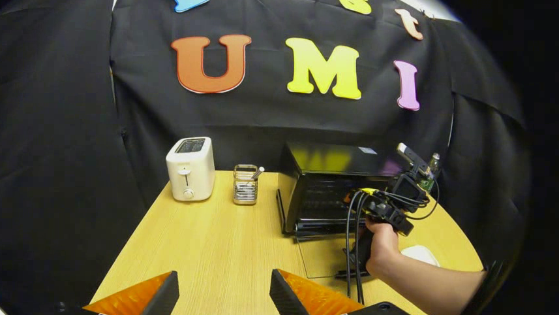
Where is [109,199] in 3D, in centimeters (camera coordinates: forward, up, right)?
(58.3, -16.3, -64.1)

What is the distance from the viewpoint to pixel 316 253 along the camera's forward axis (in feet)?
1.31

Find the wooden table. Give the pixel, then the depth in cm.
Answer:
[205,247], 37.7 cm

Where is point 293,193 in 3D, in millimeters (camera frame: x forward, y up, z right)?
(414, -81, 30)

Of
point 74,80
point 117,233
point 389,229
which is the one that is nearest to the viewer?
point 389,229

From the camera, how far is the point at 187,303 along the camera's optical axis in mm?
237

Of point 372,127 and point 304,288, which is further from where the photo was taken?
point 372,127

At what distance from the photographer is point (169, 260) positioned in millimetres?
319

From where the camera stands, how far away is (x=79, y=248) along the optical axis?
408mm

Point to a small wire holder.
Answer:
[245, 184]

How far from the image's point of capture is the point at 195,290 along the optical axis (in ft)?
0.88

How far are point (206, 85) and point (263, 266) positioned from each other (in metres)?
0.69

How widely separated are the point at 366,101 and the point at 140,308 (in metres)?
0.96

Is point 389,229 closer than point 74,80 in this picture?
Yes

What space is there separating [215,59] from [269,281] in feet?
2.63

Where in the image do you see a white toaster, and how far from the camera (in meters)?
(190, 168), 0.495 meters

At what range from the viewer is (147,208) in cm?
80.6

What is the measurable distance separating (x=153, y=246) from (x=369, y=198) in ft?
1.40

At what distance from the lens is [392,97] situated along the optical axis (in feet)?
2.71

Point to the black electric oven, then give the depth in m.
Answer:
(336,188), 0.417 m

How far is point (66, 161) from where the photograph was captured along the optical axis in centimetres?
39.4
